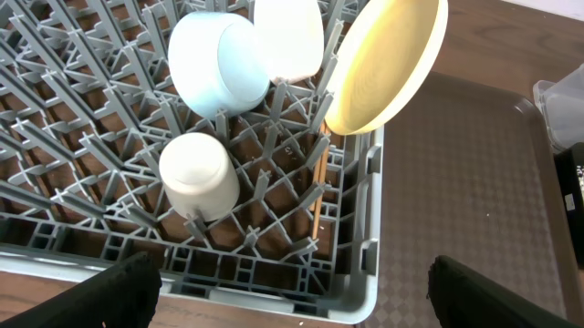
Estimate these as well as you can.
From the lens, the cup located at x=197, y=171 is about 0.25 m away.
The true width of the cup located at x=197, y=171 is 0.06 m.
